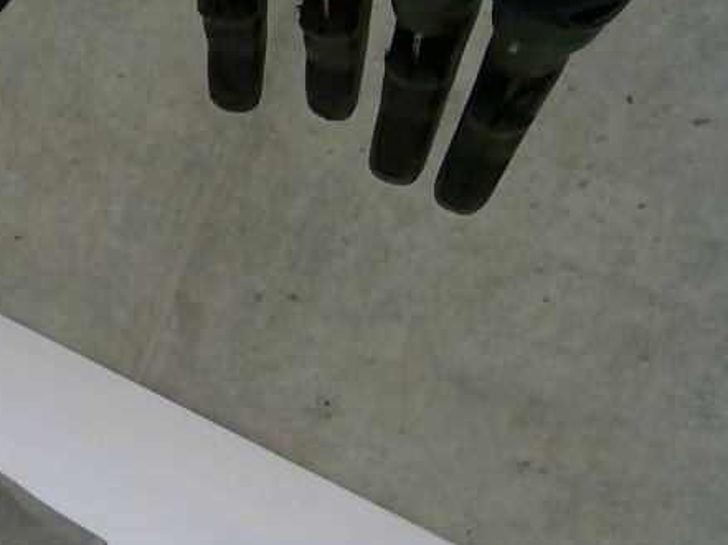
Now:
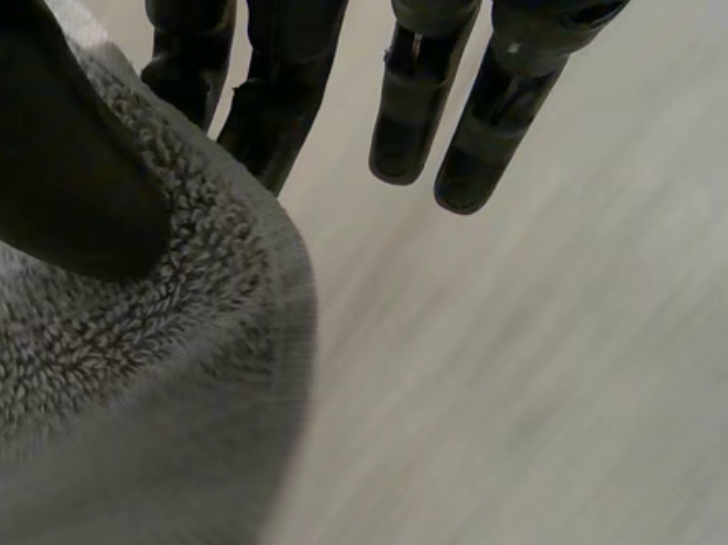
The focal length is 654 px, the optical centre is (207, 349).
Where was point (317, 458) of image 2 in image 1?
[263, 197]
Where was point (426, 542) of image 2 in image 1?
[369, 244]
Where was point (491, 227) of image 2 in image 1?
out of view
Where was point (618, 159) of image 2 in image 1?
out of view
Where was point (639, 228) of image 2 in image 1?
out of view
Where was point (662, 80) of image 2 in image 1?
out of view
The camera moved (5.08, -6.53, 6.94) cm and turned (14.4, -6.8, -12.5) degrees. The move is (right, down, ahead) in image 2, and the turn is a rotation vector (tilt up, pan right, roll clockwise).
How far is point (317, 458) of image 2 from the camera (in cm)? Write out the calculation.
Match in image 1: (263, 197)
Lens distortion: small
Without the rotation = (263, 197) rotated by (-14.4, 6.8, 12.5) degrees = (354, 386)
Parallax in y = 386 - 458 = -72 px
Pixels from centre = 386 - 349 = 37 px
Depth = (focal length * move down - pixels from centre * move ahead) / parallax = (654 * (-6.53) - 37 * 6.94) / (-72) = (-4270.62 - 256.78) / (-72) = -4527.4 / (-72) = 62.9 cm
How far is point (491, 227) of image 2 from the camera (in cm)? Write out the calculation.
Match in image 1: out of view, so can't triangulate
Depth by eye: about 57.3 cm
